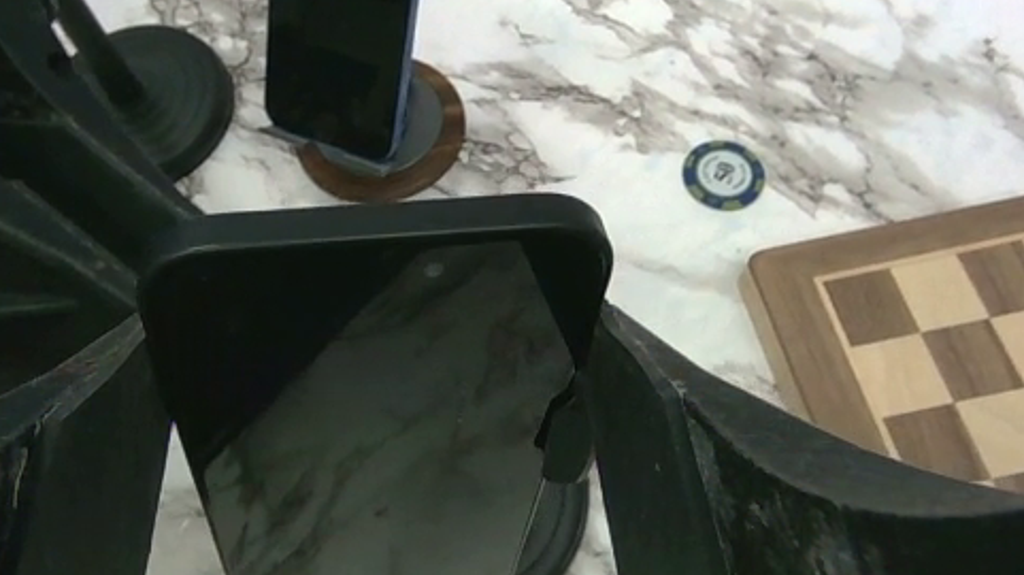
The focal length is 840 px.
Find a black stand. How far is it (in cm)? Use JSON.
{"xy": [565, 507], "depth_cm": 34.3}
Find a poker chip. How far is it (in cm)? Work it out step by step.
Location: (724, 177)
Edge pixels: (684, 175), (763, 175)
Apparent size = 763 − 684 = 79 px
Real size ≈ 3.9 cm
Depth = focal length × real size ÷ apparent size = 840 × 3.9 ÷ 79 = 41.5 cm
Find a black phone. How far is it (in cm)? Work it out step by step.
Location: (360, 365)
Edge pixels: (176, 424), (560, 395)
Apparent size = √((560 − 176)² + (424 − 395)²) = 385 px
Real size ≈ 6.5 cm
Depth = focal length × real size ÷ apparent size = 840 × 6.5 ÷ 385 = 14.2 cm
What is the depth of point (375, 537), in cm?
17.6
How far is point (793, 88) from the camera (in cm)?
44.4
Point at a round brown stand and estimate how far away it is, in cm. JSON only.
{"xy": [394, 184], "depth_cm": 43.5}
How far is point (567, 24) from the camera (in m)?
0.480
